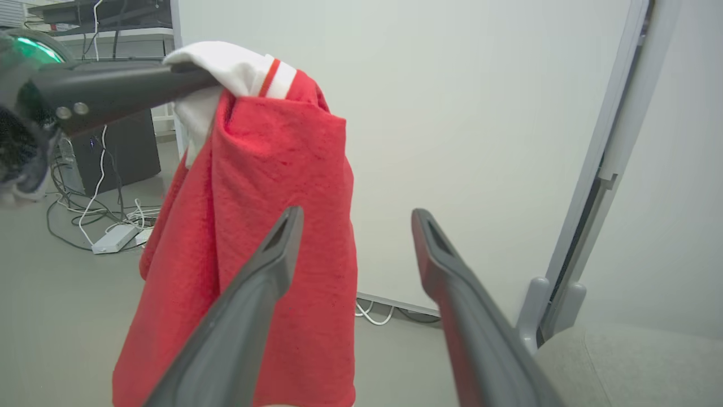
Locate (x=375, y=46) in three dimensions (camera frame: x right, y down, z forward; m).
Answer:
(0.034, -0.329, 0.581)

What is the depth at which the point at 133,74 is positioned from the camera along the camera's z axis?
0.115 meters

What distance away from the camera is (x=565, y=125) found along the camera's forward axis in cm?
53.2

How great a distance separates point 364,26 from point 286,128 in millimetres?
556

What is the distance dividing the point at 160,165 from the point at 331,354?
2.360m

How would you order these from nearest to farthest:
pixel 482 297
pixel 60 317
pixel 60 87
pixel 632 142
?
pixel 482 297 → pixel 60 87 → pixel 632 142 → pixel 60 317

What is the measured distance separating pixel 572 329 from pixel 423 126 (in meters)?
0.451

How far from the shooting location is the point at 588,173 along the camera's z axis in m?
0.550

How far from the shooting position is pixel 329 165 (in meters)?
0.145

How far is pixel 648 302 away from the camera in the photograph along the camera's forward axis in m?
0.596

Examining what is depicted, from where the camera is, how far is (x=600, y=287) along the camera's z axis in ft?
2.026

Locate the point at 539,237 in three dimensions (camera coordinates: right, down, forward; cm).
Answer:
(40.8, 8.1, 61.8)

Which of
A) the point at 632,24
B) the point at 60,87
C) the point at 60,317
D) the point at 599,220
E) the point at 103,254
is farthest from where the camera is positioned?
the point at 103,254

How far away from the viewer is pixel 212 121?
0.139 m

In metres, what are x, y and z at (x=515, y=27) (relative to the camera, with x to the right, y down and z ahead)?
(0.291, -0.326, 0.502)

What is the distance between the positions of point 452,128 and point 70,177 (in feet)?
6.343

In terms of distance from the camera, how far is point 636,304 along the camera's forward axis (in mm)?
605

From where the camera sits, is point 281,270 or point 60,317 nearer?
point 281,270

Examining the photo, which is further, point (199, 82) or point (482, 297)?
point (199, 82)

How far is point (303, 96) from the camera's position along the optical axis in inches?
5.36

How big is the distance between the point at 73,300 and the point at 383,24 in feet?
3.819

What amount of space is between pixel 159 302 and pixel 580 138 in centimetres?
69.2

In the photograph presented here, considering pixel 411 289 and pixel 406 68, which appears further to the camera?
pixel 411 289
